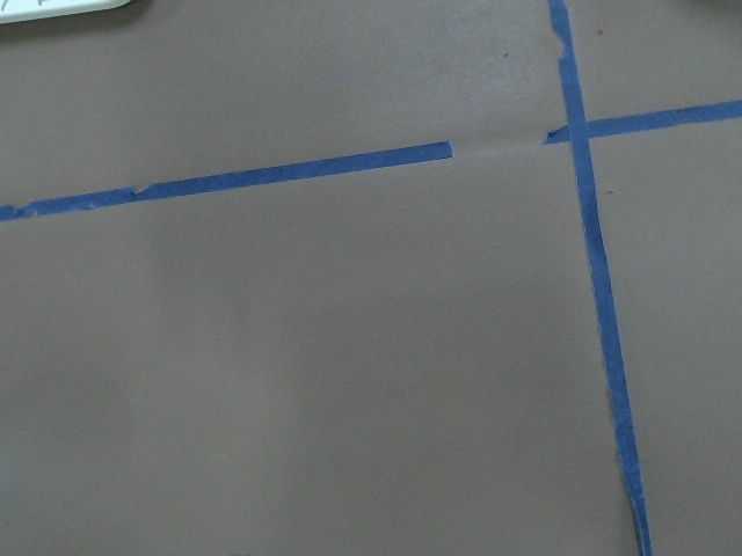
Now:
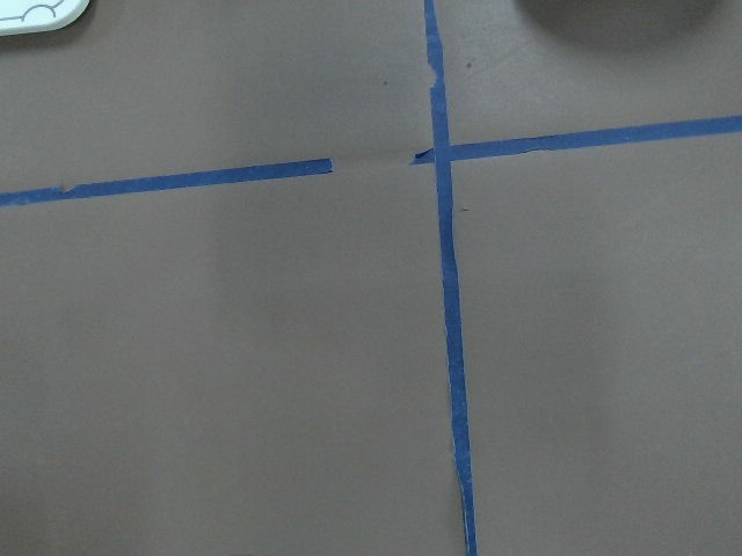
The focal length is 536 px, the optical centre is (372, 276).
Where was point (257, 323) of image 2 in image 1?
[379, 332]
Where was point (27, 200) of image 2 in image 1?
[92, 205]
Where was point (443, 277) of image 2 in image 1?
[591, 269]
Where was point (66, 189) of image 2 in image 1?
[139, 189]
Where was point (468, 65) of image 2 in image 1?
[600, 32]
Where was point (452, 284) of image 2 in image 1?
[603, 276]
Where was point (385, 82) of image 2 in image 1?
[506, 54]
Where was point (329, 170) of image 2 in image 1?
[449, 155]
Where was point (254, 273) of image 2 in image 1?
[370, 276]
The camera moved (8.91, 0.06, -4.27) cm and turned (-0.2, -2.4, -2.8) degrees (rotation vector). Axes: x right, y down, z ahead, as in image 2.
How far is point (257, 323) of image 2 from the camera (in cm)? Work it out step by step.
Match in image 1: (379, 332)
Lens distortion: small
With the camera's turn undone = (379, 332) rotated by (0.2, 2.4, 2.8) degrees = (399, 331)
Shift in x = 399 − 257 = 142 px
Pixels from centre = 399 − 372 = 27 px
Depth = (focal length × move right − pixels from centre × move ahead) / shift = (536 × 8.91 − 27 × (-4.27)) / 142 = (4775.76 − (-115.29)) / 142 = 4891.05 / 142 = 34.4 cm
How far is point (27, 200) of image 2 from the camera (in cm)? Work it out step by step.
Match in image 1: (92, 205)
Lens distortion: small
With the camera's turn undone = (92, 205) rotated by (0.2, 2.4, 2.8) degrees = (124, 192)
Shift in x = 124 − 27 = 97 px
Pixels from centre = 124 − 372 = -248 px
Depth = (focal length × move right − pixels from centre × move ahead) / shift = (536 × 8.91 − (-248) × (-4.27)) / 97 = (4775.76 − 1058.96) / 97 = 3716.8 / 97 = 38.3 cm
